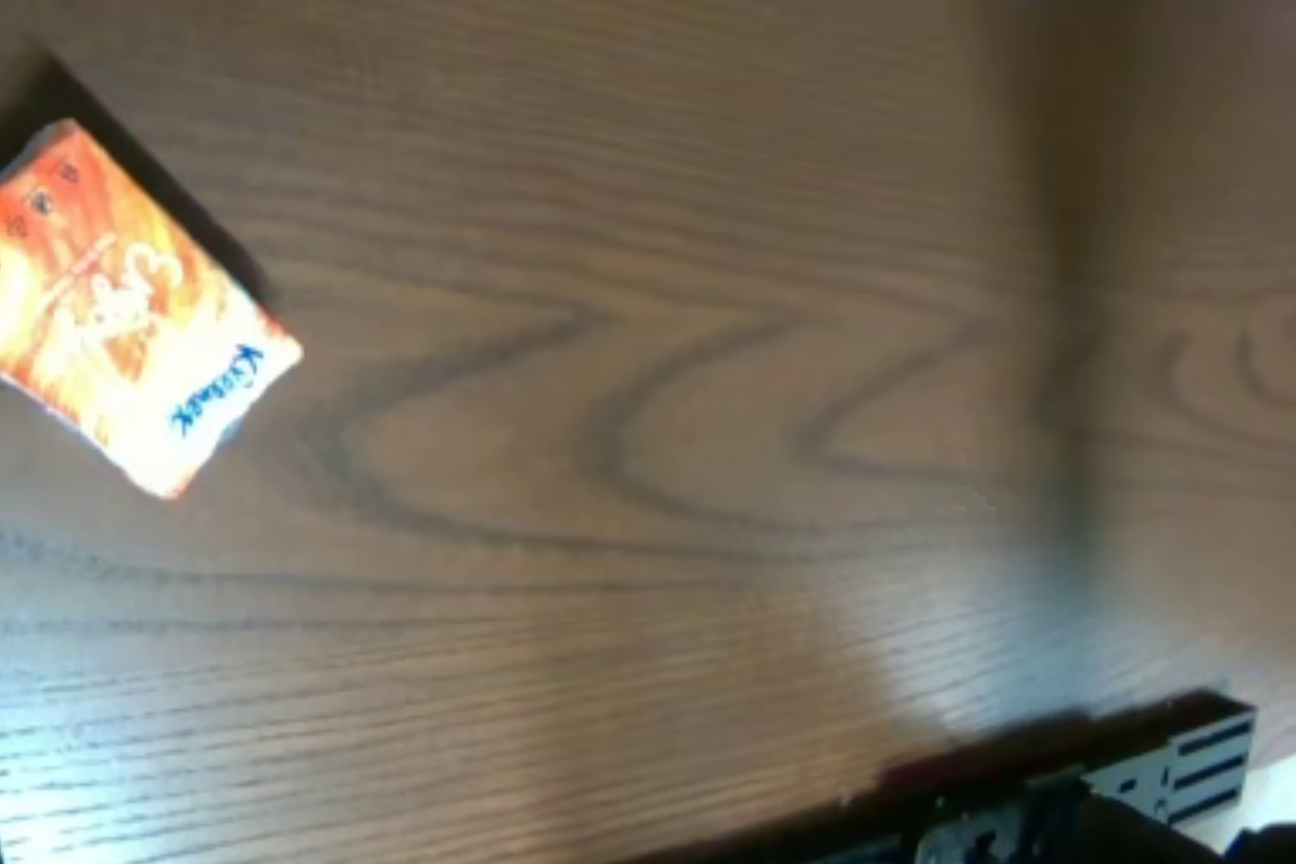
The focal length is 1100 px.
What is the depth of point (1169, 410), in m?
0.54
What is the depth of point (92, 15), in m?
0.26
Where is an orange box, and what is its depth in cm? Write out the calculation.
Pixel: (65, 281)
Opposite edges: (32, 393), (184, 231)
Span in the image = sqrt((184 - 32)^2 + (393 - 231)^2) = 222 px
Actual span: about 4.8 cm
Distance = focal length * actual span / span in the image = 1100 * 4.8 / 222 = 23.8 cm
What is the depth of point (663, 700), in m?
0.40
